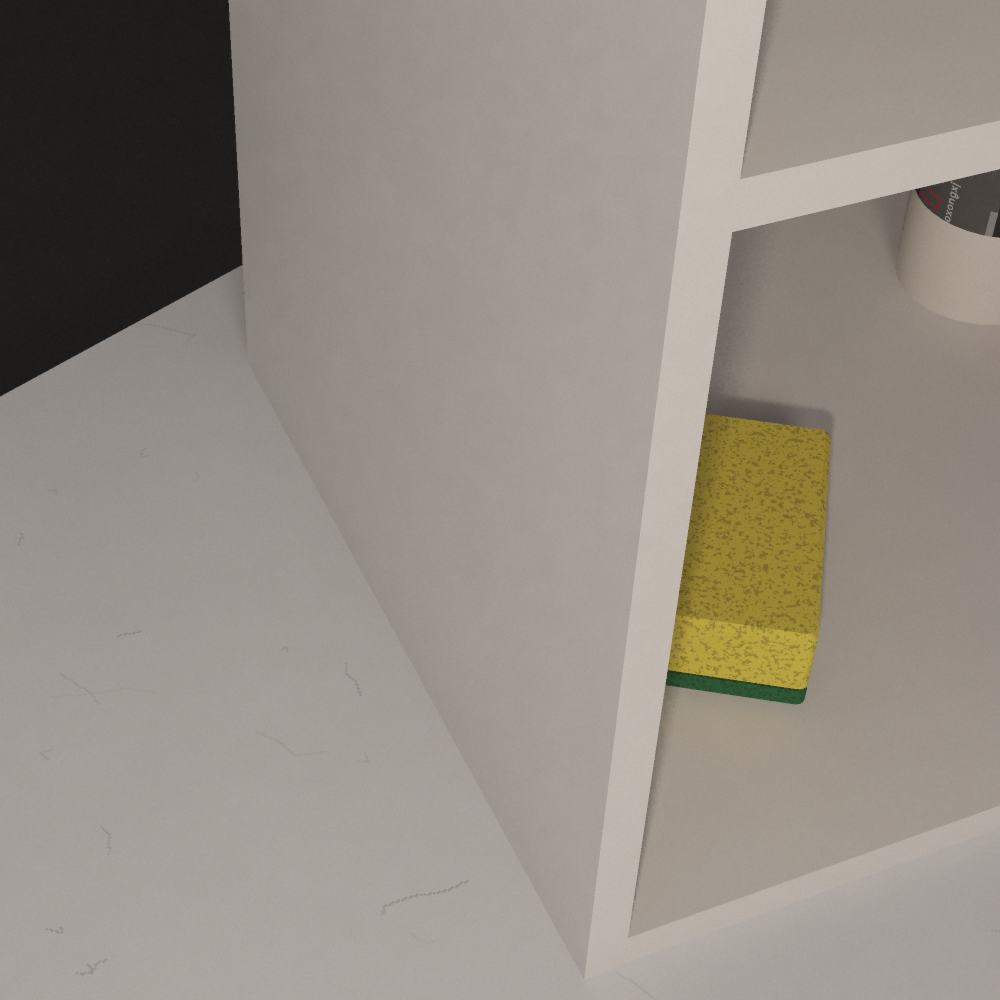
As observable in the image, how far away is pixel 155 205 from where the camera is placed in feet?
6.824

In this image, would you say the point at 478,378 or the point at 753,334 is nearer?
the point at 478,378

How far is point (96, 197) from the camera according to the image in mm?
2086

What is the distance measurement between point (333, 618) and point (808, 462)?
0.162 m

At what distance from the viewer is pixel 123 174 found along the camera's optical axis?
2.118 metres

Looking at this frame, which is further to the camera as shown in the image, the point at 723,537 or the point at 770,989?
the point at 723,537

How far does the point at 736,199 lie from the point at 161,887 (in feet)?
0.953

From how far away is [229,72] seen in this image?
2.270 m

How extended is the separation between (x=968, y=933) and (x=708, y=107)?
30.1 centimetres

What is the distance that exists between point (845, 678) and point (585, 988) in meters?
0.136

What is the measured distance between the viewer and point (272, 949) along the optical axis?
0.569 meters

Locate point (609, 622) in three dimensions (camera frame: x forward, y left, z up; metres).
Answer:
(0.479, -0.026, -0.029)

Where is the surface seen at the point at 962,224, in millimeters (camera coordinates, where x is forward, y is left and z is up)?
(745, -169, 101)

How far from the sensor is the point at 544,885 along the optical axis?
1.895 ft

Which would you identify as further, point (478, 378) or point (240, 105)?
point (240, 105)

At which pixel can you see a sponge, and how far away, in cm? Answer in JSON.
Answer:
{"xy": [752, 561], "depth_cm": 62.8}

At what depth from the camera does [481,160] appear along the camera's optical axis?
0.480 meters

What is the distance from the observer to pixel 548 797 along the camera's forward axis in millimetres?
554
